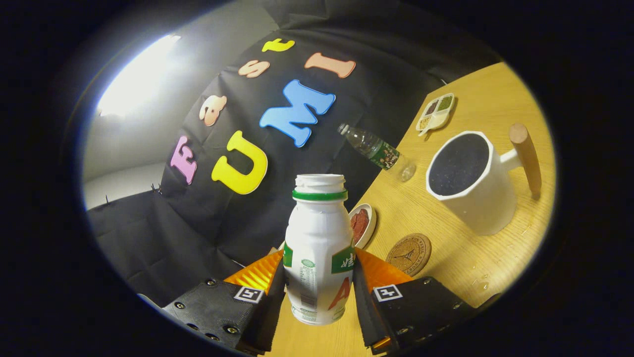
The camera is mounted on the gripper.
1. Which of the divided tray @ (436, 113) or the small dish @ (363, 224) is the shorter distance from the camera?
The nearer one is the small dish.
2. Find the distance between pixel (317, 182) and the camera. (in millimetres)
Estimated at 99 mm.
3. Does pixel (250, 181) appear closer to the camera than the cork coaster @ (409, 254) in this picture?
No
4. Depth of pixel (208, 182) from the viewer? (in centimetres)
Roughly 79.6 cm.
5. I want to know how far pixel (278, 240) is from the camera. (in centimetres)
Estimated at 78.5 cm.
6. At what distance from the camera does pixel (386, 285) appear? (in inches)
2.9 in or so.
